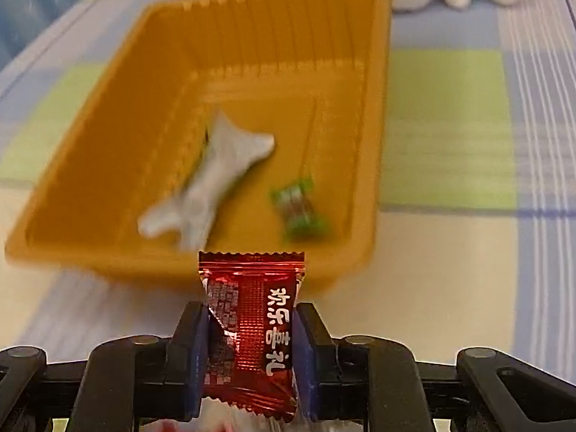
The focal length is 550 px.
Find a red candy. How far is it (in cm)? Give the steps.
Location: (252, 291)
Opposite edges: (250, 410), (251, 253)
Span in pixels = sqrt((251 - 250)^2 + (410 - 253)^2) = 157 px
Real span: about 4.2 cm
Depth = focal length * real span / span in pixels = 550 * 4.2 / 157 = 14.7 cm
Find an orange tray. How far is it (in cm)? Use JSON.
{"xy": [289, 57], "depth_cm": 45.6}
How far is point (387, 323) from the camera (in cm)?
27.9
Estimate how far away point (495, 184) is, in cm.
32.2
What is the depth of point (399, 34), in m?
0.466
